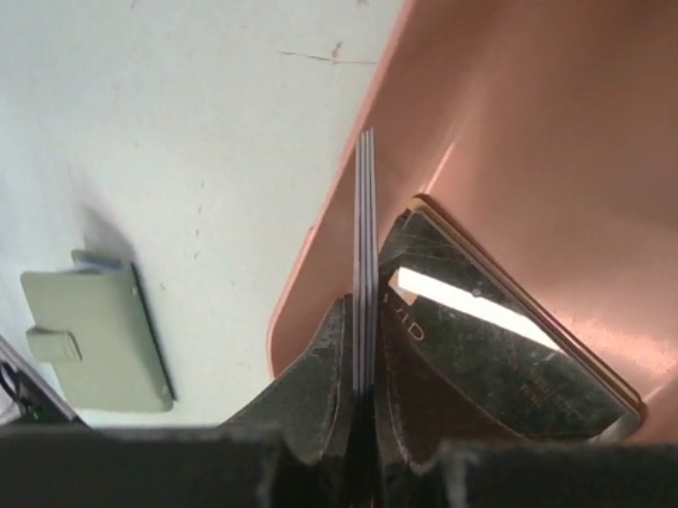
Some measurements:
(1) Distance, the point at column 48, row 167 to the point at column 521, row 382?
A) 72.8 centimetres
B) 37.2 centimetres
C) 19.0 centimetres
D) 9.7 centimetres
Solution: B
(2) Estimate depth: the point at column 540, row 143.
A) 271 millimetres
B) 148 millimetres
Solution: B
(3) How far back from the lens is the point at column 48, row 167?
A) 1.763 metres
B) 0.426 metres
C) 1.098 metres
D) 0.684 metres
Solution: B
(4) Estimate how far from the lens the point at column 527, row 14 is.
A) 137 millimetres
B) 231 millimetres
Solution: A
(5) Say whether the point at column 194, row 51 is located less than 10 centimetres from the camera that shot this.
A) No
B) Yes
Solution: A
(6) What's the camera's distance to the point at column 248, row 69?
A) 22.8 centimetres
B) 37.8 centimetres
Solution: A
